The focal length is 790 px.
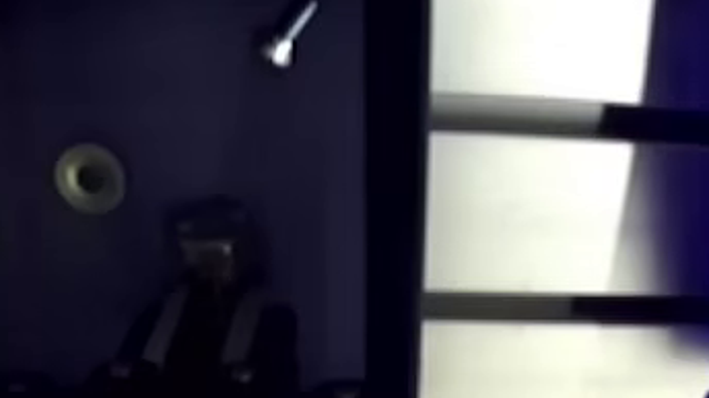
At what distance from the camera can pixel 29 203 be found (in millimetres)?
177

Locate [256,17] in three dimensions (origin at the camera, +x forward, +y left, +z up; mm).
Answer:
(157, 20, 37)

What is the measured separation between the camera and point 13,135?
0.555 ft

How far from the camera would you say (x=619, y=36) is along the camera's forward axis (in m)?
0.161

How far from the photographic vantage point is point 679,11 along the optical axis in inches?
6.22

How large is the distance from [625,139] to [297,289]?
8.4 cm

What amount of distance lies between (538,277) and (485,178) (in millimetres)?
30

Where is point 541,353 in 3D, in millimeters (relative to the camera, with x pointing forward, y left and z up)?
(199, -48, -40)

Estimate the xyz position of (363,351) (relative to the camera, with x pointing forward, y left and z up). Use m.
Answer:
(0.191, -0.002, -0.037)

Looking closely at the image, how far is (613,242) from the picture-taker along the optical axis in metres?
0.183

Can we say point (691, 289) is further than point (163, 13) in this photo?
Yes

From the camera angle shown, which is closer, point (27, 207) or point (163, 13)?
point (163, 13)

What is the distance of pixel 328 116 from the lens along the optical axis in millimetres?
166

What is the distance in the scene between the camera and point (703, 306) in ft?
0.642

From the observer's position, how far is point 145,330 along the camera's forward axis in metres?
0.158

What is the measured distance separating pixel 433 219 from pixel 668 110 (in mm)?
62

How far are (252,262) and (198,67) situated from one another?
0.148 ft

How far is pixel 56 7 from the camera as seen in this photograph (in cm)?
15.6

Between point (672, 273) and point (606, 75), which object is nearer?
point (606, 75)

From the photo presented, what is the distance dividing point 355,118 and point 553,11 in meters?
0.048

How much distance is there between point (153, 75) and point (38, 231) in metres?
0.051
